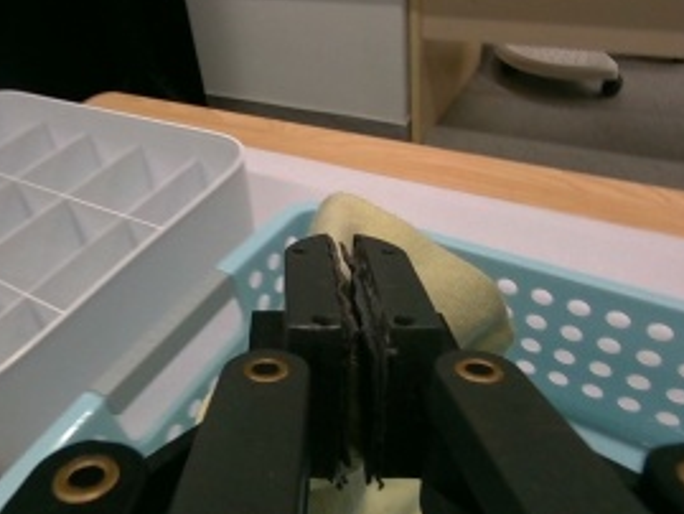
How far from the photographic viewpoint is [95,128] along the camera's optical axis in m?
0.435

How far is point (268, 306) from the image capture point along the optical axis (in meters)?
0.285

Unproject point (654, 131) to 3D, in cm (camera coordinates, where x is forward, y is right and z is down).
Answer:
(159.7, 86.1, -34.9)

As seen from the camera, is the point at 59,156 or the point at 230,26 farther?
the point at 230,26

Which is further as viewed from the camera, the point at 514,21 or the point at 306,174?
the point at 514,21

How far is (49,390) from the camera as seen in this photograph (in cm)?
25.5

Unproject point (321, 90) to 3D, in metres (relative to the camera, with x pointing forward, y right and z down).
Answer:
(1.672, -0.065, -0.506)

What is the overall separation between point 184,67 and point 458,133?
843 mm

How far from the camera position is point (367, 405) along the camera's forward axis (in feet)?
0.276

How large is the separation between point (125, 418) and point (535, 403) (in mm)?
212

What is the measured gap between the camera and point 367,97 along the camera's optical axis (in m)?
1.620

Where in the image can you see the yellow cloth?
[466,291]

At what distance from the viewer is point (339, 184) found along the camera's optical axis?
45.4cm

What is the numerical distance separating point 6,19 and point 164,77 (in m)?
0.498

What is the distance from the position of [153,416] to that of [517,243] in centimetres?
25.8

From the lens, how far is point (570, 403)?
275mm

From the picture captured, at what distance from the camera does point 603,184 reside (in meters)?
0.454

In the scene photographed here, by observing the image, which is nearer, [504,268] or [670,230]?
[504,268]
